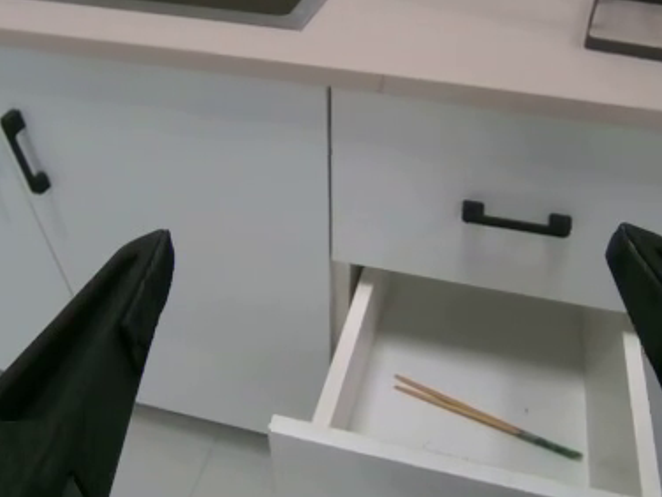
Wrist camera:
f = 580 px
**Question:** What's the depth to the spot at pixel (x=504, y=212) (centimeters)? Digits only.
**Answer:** 55.9

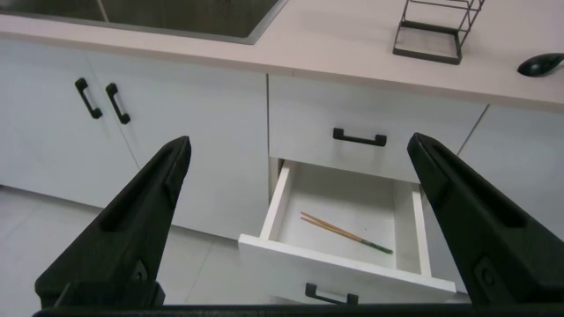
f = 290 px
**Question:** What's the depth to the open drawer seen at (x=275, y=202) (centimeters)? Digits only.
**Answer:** 62.3

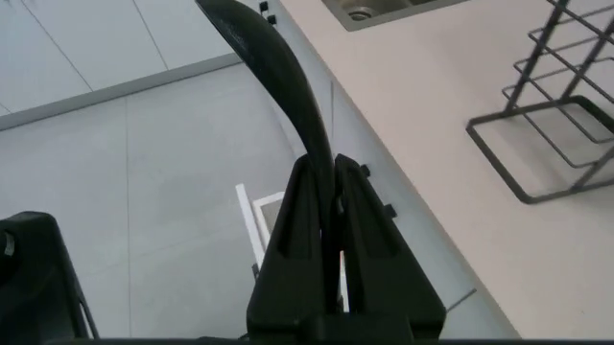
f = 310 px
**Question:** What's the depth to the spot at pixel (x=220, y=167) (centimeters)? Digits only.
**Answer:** 135.4

